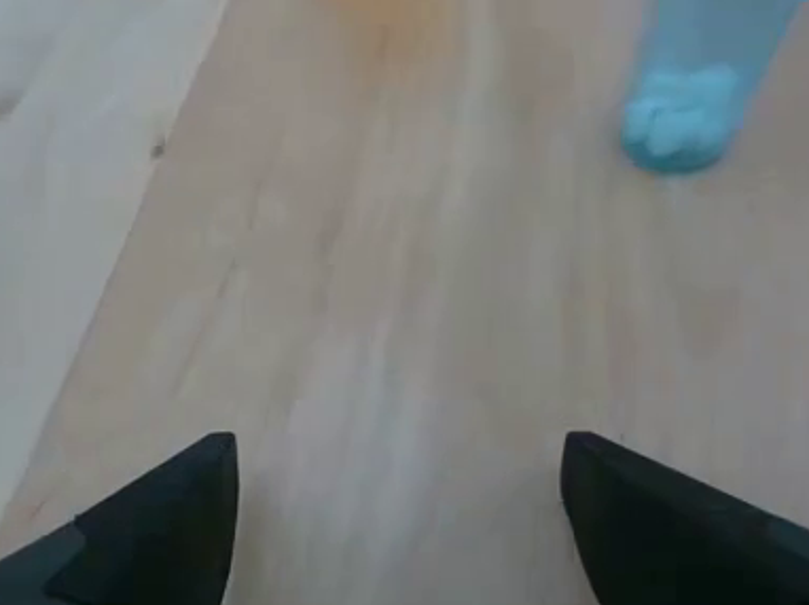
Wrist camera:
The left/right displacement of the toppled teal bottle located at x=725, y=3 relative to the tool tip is 5.3 cm right.
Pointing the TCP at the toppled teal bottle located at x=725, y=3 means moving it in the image up.
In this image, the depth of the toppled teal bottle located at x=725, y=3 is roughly 11.2 cm.
